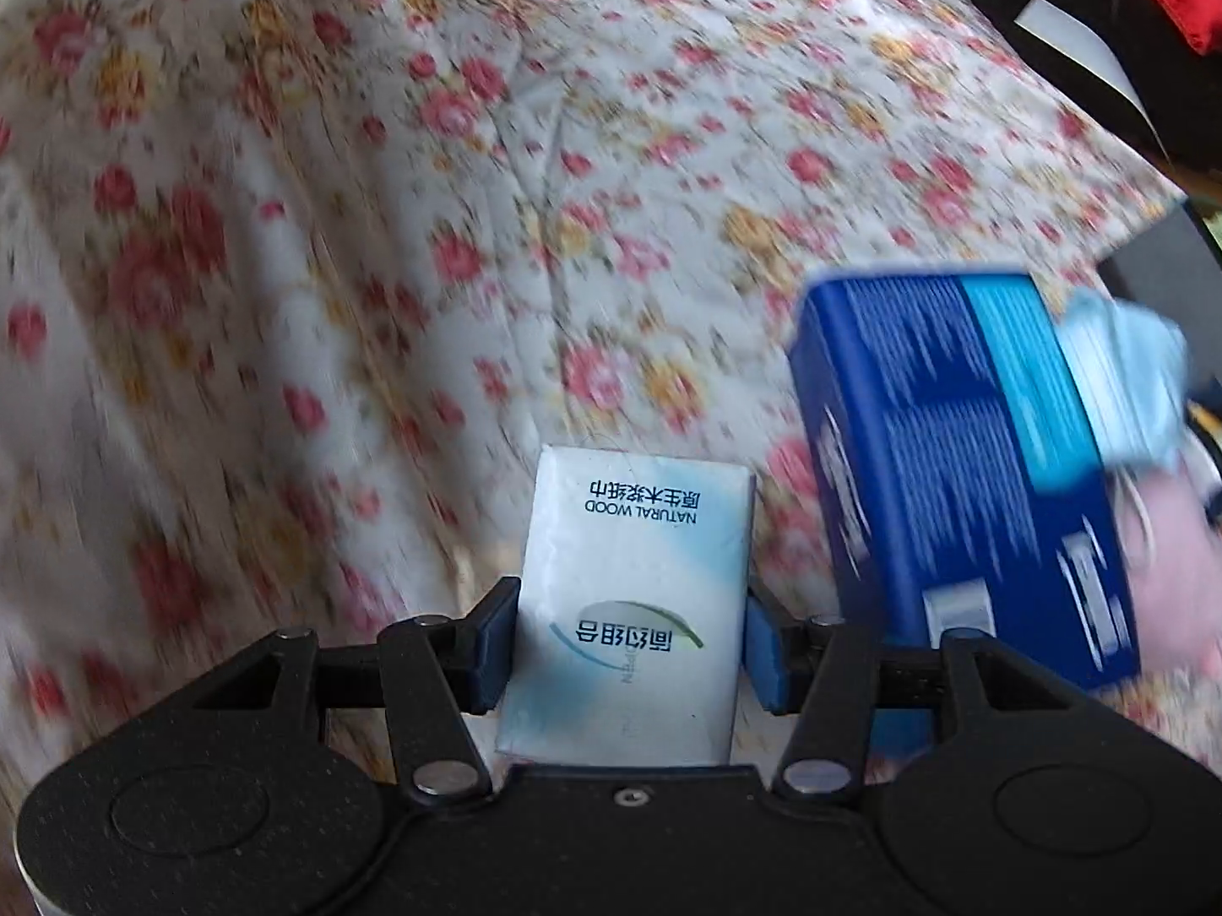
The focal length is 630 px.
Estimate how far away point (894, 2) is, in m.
0.35
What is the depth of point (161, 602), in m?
0.12
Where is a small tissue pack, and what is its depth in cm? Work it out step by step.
Position in the image: (638, 596)
Opposite edges: (519, 601), (744, 624)
Size in the image = √((744 − 519)² + (624 − 601)²) = 226 px
True size ≈ 4.5 cm
Distance from the camera = focal length × true size / size in the image = 630 × 4.5 / 226 = 12.5 cm
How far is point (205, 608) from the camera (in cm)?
13.1
